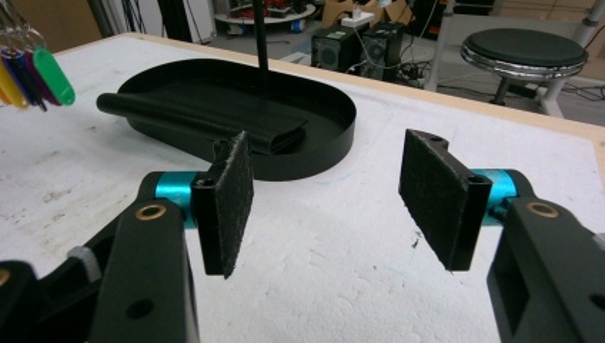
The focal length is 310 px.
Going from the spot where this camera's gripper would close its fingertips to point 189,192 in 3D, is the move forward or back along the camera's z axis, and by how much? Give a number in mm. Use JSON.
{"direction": "back", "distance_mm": 27}

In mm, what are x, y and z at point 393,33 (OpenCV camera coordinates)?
(480, -726, 1617)

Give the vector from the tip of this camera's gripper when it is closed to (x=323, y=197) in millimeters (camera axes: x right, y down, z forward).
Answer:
(9, 13, 149)

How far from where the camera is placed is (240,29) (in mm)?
2758

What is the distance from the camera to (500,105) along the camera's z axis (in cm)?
103.1

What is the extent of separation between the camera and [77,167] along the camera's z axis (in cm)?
30.0

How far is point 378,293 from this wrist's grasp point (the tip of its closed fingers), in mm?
114

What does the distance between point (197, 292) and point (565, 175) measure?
0.32 meters

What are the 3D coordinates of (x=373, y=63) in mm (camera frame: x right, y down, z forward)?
(378, -573, 1632)

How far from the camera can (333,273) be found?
206 millimetres

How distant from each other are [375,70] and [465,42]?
74.9 centimetres

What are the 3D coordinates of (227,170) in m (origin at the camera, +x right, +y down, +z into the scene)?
(-0.021, 0.000, 0.088)

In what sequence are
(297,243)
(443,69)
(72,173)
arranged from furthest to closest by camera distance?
(443,69) → (72,173) → (297,243)

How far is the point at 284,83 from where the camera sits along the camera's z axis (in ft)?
1.28

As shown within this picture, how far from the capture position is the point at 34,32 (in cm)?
23.5

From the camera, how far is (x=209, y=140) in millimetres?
279

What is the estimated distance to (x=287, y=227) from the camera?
23.7cm

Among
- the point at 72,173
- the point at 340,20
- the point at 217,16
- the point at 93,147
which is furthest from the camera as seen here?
the point at 217,16

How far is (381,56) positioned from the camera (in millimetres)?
1618

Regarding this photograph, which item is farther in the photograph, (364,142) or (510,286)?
(364,142)

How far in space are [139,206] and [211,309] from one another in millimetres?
137

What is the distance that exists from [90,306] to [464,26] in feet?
6.11

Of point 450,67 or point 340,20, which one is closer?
point 340,20

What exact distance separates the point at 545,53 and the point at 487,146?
75.7cm

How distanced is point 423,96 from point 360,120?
12.0cm

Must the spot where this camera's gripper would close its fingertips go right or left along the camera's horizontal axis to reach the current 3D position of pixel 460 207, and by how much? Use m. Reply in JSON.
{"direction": "right", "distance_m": 0.032}

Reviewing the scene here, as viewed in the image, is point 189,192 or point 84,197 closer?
point 189,192
